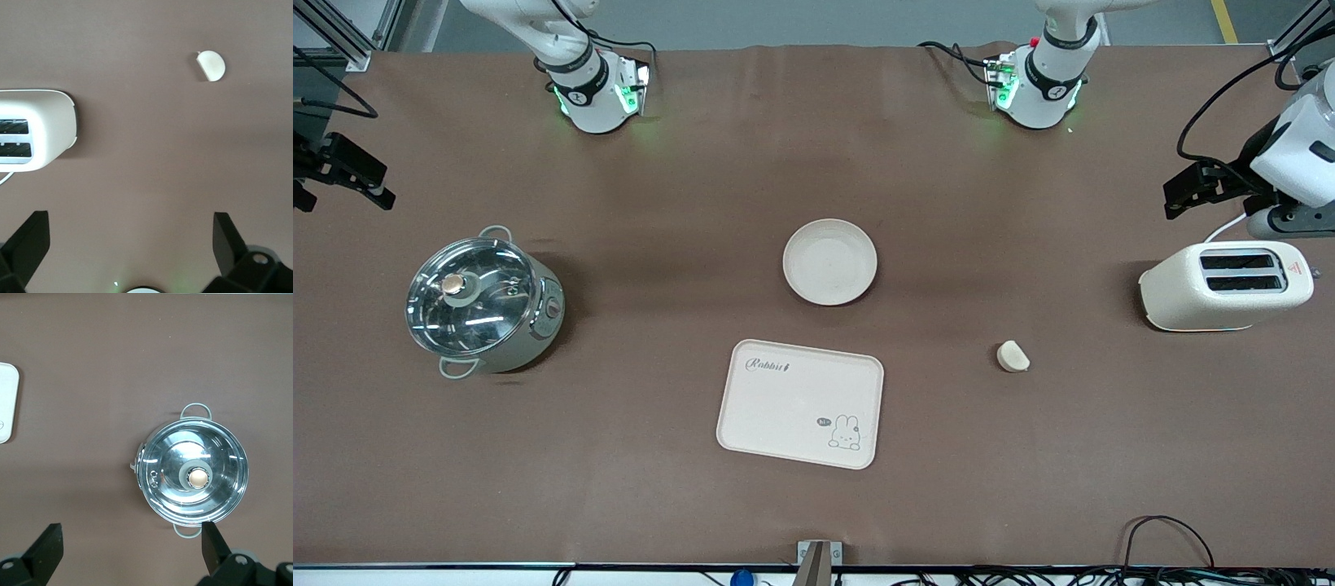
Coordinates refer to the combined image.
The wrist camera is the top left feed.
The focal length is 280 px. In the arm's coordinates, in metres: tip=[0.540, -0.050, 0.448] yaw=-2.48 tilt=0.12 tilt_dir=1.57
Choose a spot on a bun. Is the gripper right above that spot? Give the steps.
Bun: at (211, 66)
Going straight down, the gripper lands at: (159, 113)
Gap right in the picture ≈ 0.105 m
Gap up in the picture ≈ 0.098 m
Picture right, in the arm's axes = (cos(yaw), sin(yaw)) = (cos(-2.48), sin(-2.48)) = (-0.789, -0.614)
Picture up, in the arm's axes = (-sin(yaw), cos(yaw)) = (0.614, -0.789)
Move = gap right × picture right + gap up × picture up = 0.105 × (-0.789, -0.614) + 0.098 × (0.614, -0.789) = (-0.023, -0.142) m
Target = tip + move = (0.540, -0.050) + (-0.023, -0.142) = (0.517, -0.192) m
Length of the move = √((-0.023)² + (-0.142)²) = 0.144 m
Lined up (within 0.02 m)? 0.144 ≥ 0.02, so no
